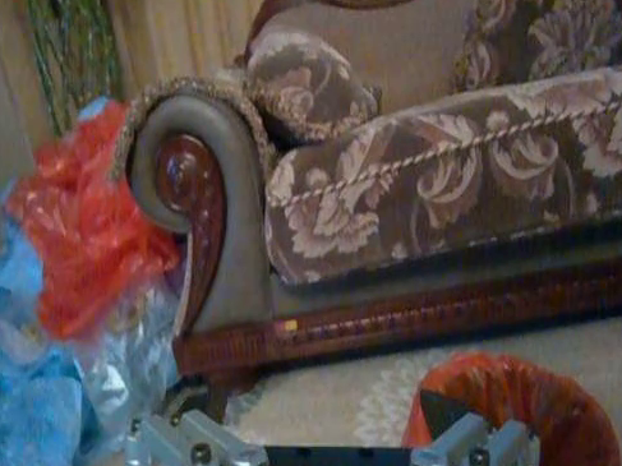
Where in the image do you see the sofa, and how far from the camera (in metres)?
(465, 181), 0.874 metres

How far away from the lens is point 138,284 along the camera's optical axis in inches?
43.07

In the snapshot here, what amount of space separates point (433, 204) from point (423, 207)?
21 mm

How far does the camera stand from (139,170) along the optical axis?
3.093 feet

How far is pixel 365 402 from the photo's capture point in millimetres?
1008

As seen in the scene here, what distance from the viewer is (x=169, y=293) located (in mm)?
1128

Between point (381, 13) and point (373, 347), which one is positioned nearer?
point (373, 347)

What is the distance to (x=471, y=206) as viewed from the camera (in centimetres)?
87.7

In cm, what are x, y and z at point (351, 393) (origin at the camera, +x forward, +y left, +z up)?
(104.0, -10.3, -30.5)

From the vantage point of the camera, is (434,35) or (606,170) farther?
(434,35)

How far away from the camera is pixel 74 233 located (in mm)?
1170

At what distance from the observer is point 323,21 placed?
1728mm

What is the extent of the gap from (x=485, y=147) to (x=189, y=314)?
0.741m

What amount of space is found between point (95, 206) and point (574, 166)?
1154 millimetres

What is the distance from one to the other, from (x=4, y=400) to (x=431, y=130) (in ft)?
3.606

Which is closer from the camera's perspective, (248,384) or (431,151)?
(431,151)

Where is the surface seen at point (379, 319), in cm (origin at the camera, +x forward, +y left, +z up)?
(102.8, -17.1, -16.2)

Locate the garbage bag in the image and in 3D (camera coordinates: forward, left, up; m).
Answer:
(554, 437), at (0.541, -0.322, -0.202)

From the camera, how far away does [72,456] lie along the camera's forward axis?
90.6 cm
